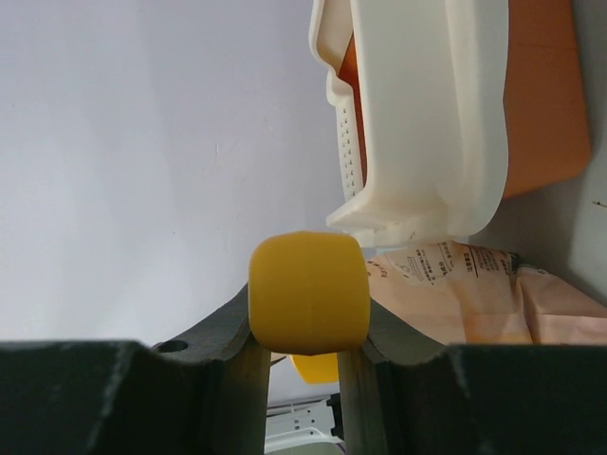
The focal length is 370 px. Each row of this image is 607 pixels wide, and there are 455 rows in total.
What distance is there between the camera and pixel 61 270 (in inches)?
32.14

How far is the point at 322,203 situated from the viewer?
83.8 centimetres

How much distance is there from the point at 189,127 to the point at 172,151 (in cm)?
6.1

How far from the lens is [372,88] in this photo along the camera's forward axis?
23.3 centimetres

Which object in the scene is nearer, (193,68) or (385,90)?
(385,90)

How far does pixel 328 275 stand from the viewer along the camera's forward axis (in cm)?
7.9

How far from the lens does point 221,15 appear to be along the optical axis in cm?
69.0

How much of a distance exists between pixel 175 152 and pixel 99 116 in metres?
0.157

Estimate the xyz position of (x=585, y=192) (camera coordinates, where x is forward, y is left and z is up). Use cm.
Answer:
(27.4, -20.8, 2.8)

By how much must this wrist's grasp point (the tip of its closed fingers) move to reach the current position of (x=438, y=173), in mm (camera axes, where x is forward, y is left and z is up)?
(86, -85, 52)

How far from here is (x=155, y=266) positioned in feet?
2.757

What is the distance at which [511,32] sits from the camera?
0.779ft

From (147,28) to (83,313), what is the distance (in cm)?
63.5

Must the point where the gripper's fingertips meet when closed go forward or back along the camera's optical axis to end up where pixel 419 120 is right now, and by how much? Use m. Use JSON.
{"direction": "forward", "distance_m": 0.081}

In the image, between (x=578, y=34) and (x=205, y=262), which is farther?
(x=205, y=262)

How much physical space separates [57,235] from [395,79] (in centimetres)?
82.1

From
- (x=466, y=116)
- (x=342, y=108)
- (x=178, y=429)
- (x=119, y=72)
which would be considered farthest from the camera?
(x=119, y=72)

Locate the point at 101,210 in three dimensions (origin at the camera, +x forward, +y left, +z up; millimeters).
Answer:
(783, 438, 40)

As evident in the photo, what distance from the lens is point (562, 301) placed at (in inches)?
10.77

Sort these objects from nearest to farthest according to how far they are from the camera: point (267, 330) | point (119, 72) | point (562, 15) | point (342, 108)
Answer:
1. point (267, 330)
2. point (562, 15)
3. point (342, 108)
4. point (119, 72)

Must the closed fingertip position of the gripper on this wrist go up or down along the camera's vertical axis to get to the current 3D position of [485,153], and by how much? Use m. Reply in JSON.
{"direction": "up", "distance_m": 0.061}

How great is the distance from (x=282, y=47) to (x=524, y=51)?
56.9cm

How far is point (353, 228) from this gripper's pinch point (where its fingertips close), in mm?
334

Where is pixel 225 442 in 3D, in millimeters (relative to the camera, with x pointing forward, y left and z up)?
(68, 15, -39)

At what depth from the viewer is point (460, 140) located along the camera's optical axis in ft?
0.759

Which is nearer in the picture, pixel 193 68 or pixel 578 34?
pixel 578 34

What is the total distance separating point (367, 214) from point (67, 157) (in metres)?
0.691
